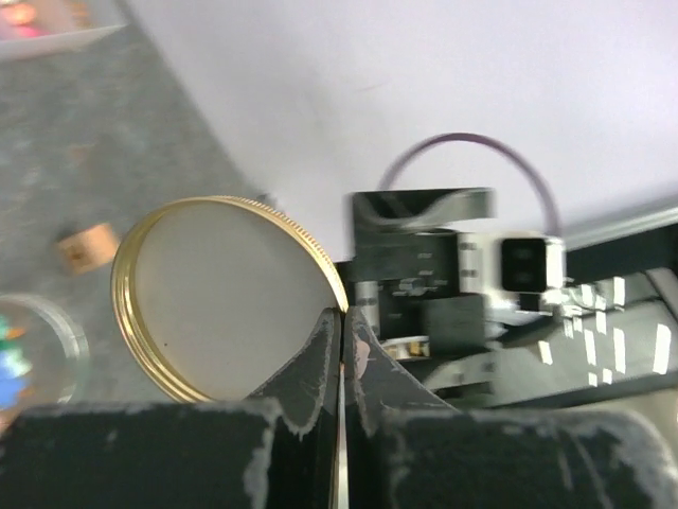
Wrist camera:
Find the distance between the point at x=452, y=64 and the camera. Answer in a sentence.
The point at x=452, y=64 has a depth from the camera of 65.1 cm.
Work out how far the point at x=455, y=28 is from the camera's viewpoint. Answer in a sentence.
As far as I can tell, the point at x=455, y=28 is 61.9 cm from the camera.
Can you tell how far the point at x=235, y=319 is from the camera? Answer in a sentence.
The range from the camera to the point at x=235, y=319 is 15.3 cm.
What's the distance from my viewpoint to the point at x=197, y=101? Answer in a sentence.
The depth of the point at x=197, y=101 is 66.7 cm.
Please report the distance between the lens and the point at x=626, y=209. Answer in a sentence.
The camera depth at the point at x=626, y=209 is 81.2 cm.
